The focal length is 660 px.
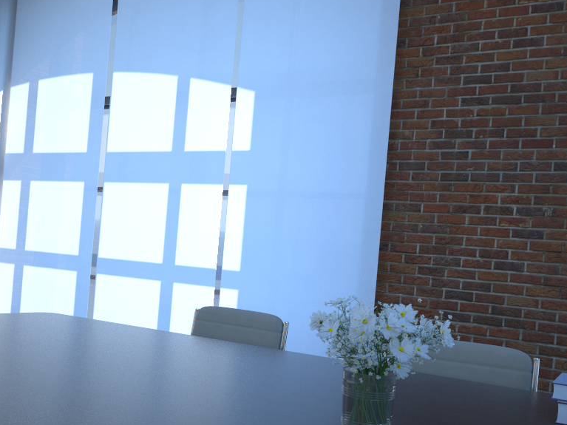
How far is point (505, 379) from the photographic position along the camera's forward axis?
91.8 inches

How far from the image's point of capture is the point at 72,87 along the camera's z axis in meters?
5.76

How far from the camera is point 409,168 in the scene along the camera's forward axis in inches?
166

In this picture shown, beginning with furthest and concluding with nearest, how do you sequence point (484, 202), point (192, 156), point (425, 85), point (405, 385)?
point (192, 156)
point (425, 85)
point (484, 202)
point (405, 385)

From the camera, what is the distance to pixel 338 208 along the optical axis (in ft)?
14.3

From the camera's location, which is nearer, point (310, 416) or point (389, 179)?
point (310, 416)

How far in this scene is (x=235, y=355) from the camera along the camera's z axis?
239cm

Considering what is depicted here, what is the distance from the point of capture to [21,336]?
95.3 inches

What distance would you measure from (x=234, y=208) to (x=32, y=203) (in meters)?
2.18

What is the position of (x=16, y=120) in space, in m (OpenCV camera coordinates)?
(-2.43, -0.84, 6.09)

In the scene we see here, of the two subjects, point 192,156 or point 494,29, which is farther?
point 192,156

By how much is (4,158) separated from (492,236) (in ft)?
15.0

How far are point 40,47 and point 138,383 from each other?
5011 mm

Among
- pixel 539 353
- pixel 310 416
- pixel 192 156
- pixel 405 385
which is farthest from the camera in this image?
pixel 192 156

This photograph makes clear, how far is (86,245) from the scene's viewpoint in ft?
18.0

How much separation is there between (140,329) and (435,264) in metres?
1.95

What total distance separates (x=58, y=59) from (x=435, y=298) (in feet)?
12.9

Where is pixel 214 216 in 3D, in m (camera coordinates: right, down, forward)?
(-0.51, 0.03, 4.85)

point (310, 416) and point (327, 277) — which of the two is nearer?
point (310, 416)

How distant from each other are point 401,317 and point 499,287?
2.67 m

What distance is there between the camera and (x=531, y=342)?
3.71 meters

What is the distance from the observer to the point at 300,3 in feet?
15.3

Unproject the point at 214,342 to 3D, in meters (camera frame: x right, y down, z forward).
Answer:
(-0.29, 0.54, 2.69)
